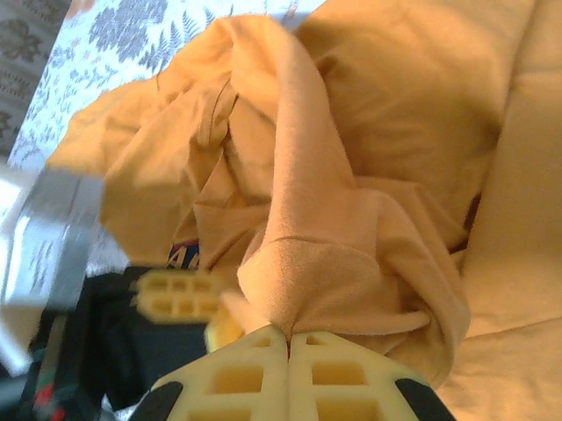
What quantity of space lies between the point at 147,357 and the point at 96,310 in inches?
1.35

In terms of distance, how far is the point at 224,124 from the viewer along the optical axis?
0.309m

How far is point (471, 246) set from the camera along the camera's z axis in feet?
0.702

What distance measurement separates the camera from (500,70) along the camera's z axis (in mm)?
213

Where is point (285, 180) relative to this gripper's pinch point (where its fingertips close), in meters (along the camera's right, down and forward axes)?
(0.000, -0.046, 0.024)

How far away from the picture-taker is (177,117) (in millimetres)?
320

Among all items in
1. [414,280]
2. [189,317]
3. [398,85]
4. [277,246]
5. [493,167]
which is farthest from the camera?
[398,85]

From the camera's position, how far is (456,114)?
238 mm

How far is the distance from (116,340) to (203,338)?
3.9cm

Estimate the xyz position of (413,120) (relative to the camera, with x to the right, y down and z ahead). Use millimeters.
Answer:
(95, -66, 250)

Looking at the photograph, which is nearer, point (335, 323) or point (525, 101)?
point (335, 323)

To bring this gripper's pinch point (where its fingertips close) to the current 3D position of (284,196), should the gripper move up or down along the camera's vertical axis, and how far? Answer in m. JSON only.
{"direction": "up", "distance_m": 0.040}

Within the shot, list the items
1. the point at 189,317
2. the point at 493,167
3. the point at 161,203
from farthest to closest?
the point at 161,203 > the point at 493,167 > the point at 189,317

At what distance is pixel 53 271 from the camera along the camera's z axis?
0.131 m

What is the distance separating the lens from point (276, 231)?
0.102 metres

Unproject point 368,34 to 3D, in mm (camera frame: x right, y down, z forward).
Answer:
(68, -141, 272)

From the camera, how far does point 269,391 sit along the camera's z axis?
0.060 meters

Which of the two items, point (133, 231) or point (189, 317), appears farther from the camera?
point (133, 231)

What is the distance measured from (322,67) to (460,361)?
232mm

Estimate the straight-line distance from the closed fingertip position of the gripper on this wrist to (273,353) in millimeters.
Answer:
21

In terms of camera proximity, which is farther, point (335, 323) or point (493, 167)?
point (493, 167)

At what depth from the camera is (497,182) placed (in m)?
0.211

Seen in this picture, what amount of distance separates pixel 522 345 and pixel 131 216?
350 millimetres

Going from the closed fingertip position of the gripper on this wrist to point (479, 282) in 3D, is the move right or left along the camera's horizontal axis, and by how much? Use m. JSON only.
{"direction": "right", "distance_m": 0.119}

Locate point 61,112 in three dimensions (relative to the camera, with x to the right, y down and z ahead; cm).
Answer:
(-31.8, -14.0, 48.6)

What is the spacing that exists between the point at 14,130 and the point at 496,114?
0.715m

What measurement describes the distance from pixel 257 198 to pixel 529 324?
20.6cm
